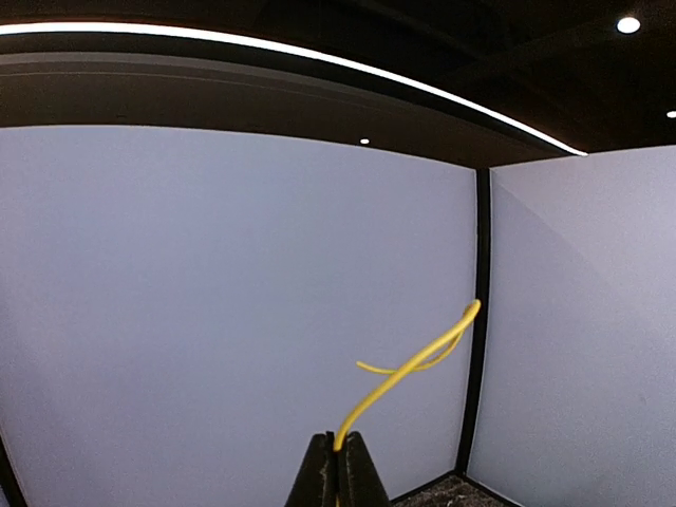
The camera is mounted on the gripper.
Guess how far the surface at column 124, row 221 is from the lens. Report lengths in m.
around 0.552 metres
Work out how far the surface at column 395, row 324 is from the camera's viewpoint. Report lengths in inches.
around 33.1 inches
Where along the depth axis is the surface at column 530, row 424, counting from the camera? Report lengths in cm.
around 81.5 centimetres
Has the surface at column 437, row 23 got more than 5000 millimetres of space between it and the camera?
no
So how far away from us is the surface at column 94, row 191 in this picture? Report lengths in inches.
around 20.6 inches
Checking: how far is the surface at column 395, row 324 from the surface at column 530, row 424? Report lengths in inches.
around 19.5 inches
